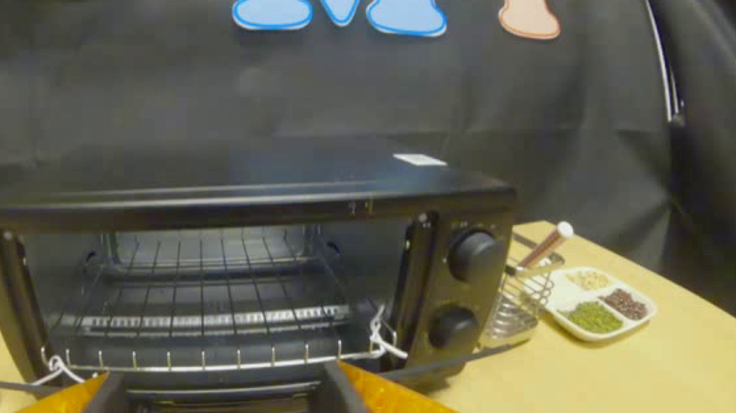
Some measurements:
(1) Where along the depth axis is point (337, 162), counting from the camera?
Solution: Roughly 32.9cm from the viewpoint.
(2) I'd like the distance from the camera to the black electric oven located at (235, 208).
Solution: Looks like 21.7cm.
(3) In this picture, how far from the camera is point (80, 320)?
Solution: Roughly 29.6cm.
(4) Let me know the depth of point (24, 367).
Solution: It's roughly 20.4cm from the lens.
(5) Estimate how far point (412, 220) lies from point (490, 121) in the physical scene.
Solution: Straight line: 51.5cm.
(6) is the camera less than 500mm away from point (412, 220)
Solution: Yep
